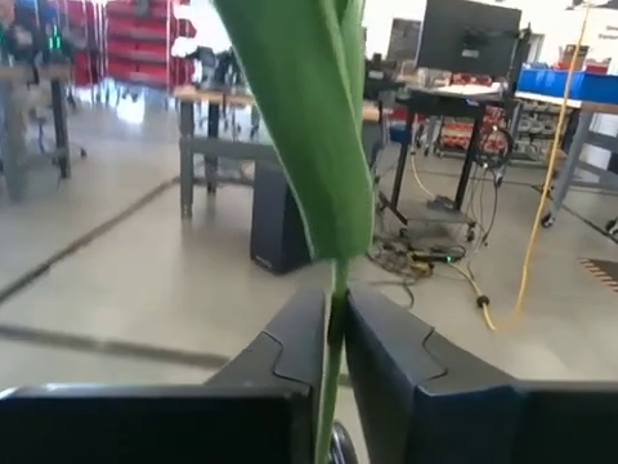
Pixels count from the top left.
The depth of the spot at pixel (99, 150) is 3.95 m.
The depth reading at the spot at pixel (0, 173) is 2.97 m.
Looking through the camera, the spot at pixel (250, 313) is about 1.84 m away.
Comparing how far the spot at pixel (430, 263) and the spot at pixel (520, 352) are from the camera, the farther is the spot at pixel (430, 263).
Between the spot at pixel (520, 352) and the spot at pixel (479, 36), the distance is 1.86 m.
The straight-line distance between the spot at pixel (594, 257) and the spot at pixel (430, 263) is 1.28 m.
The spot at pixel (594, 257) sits 2.88 m from the camera.
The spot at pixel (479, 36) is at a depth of 2.54 m.
